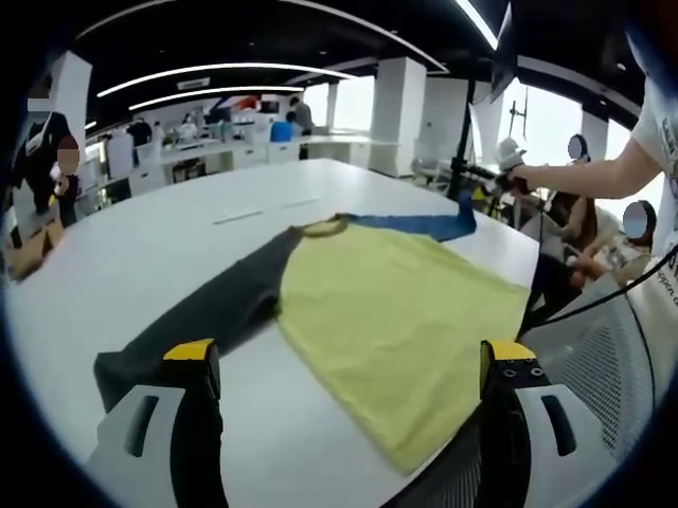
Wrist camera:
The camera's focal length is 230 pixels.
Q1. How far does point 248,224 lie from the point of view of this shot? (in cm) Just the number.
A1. 48.1

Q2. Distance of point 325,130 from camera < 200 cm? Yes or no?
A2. no

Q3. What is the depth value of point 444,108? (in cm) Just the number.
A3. 367.7

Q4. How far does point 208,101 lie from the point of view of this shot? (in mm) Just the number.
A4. 4099

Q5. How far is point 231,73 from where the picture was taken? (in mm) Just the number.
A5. 3818

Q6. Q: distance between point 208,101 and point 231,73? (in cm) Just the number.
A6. 95.9

